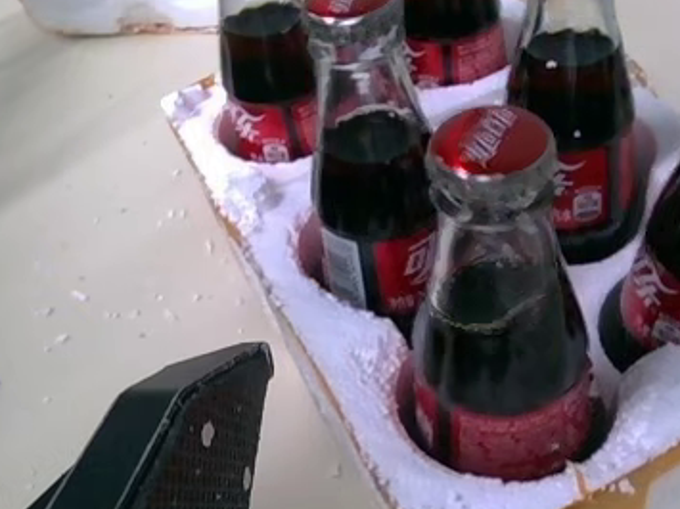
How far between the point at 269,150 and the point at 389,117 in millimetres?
102

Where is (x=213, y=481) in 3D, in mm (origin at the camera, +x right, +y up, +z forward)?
(-13, -24, 79)

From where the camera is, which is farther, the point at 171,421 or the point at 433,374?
the point at 433,374

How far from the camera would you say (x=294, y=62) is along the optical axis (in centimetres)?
30.5

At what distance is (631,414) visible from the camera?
0.202 meters

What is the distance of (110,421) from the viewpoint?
7.4 cm

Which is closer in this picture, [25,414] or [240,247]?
[240,247]

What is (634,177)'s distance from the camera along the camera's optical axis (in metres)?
0.273

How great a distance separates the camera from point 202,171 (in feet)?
1.042

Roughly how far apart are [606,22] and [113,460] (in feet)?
0.737

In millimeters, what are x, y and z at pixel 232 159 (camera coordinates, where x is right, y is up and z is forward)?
(-43, 38, 321)

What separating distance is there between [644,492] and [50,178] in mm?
413

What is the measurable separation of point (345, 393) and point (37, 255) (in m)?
0.279

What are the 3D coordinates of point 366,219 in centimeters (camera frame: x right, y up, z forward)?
(0.9, 1.1, 24.1)

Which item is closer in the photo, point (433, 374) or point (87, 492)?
point (87, 492)

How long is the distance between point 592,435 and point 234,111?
196mm

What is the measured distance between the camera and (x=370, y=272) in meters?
0.253

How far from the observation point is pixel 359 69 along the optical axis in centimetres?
21.9

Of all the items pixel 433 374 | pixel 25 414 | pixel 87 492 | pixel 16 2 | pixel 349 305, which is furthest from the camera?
pixel 16 2

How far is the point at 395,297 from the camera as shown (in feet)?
0.845

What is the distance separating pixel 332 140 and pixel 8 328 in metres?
0.249

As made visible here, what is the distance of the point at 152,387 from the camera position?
78 millimetres

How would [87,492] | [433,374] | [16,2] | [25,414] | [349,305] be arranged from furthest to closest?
[16,2] → [25,414] → [349,305] → [433,374] → [87,492]
